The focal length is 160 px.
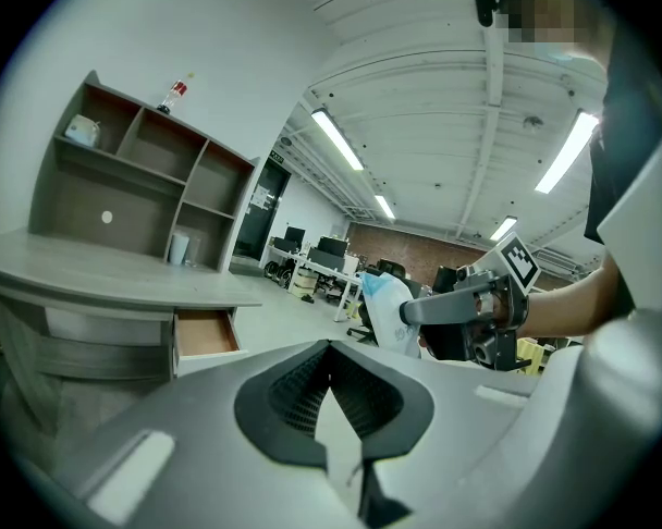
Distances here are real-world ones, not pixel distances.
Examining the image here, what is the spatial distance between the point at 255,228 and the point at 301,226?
132.3 centimetres

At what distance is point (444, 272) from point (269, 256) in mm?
4812

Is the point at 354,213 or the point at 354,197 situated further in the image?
the point at 354,213

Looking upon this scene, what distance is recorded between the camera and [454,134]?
4.769 ft

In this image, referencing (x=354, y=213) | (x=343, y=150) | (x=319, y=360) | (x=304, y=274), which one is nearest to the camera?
(x=319, y=360)

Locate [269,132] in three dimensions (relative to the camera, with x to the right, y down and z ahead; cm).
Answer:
(-36.3, -78.2, 77.6)

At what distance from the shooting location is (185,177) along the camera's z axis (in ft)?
1.781

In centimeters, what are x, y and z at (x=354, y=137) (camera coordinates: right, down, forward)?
(38.8, -207.7, 227.3)

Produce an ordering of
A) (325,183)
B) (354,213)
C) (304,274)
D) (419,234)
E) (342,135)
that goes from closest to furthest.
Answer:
(342,135), (304,274), (325,183), (419,234), (354,213)

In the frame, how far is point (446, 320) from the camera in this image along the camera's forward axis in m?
0.141

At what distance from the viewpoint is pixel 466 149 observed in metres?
1.572

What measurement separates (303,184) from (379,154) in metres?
2.414

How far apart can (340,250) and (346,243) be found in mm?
177

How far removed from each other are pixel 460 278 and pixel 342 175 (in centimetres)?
401.3

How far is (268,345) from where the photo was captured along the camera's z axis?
1411mm

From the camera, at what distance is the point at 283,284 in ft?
11.464

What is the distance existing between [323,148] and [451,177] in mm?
2395

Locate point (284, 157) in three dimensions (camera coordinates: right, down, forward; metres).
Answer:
(-1.014, -2.358, 3.148)

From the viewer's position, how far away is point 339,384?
92 mm

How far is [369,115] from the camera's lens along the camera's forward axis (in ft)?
5.685

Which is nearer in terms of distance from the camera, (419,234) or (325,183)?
(325,183)

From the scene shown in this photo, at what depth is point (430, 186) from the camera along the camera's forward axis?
2799mm

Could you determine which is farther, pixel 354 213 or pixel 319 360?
pixel 354 213
